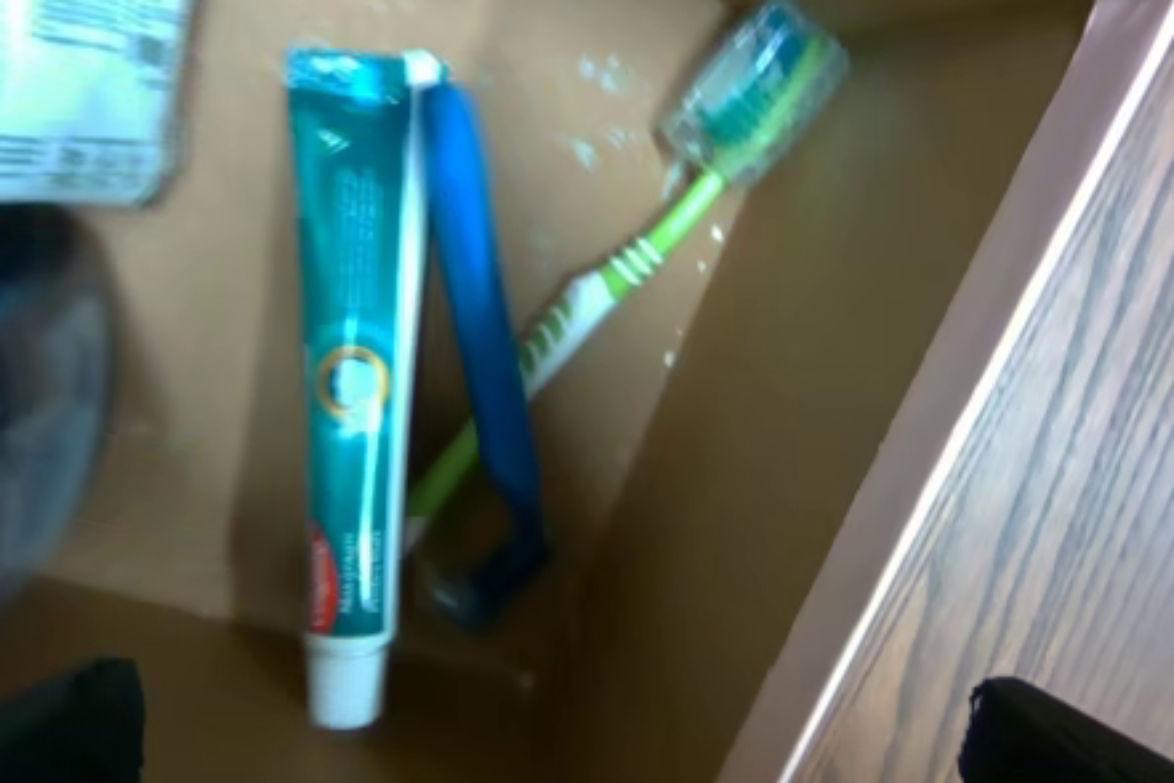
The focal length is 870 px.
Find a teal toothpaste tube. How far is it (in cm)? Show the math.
Position in the image: (358, 91)
Endpoints: (366, 54), (366, 725)
Span in pixels = 725 - 54 = 671 px
True span ≈ 14.9 cm
Depth = focal length * true span / span in pixels = 870 * 14.9 / 671 = 19.3 cm
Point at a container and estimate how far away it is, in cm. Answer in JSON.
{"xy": [581, 749], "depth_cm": 19.6}
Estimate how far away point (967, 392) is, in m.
0.12
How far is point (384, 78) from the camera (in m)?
0.18
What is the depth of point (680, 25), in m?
0.19
